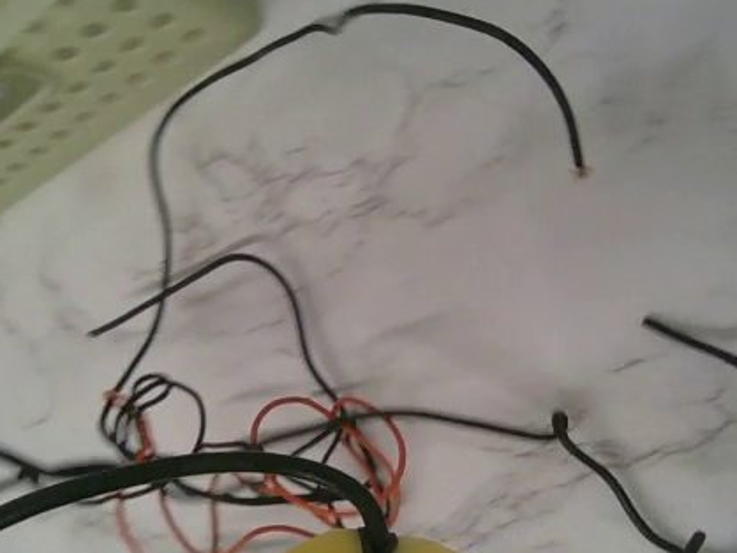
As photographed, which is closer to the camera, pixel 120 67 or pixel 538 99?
pixel 538 99

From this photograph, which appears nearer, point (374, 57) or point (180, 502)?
point (374, 57)

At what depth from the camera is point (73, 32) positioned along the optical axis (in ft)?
0.713

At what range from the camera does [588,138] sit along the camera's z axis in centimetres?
20.0

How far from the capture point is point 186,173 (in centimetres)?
27.4

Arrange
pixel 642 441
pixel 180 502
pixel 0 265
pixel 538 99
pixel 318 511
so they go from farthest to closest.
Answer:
pixel 0 265 > pixel 180 502 > pixel 318 511 > pixel 538 99 > pixel 642 441

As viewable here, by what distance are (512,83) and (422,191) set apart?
0.139 feet

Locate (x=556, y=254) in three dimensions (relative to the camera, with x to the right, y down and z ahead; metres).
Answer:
(0.055, -0.006, 0.203)

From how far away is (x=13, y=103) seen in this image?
0.239 m

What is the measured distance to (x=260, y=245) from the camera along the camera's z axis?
255 millimetres

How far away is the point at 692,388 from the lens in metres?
0.183

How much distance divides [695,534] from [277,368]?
14.2 centimetres

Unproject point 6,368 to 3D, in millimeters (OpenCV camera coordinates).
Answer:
(-170, 44, 324)

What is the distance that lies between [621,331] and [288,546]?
0.450ft

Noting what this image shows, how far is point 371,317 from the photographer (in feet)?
0.758

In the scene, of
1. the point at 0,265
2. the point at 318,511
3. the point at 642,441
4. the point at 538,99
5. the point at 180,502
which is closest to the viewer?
the point at 642,441

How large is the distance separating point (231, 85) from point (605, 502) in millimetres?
194

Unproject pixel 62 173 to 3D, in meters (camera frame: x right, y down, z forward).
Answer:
(-0.136, -0.046, 0.311)

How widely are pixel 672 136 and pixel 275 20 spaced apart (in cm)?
14.5

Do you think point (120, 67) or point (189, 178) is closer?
point (120, 67)

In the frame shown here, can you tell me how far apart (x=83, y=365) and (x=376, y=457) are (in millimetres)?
145

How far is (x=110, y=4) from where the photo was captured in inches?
8.39

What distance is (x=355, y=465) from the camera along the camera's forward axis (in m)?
0.230
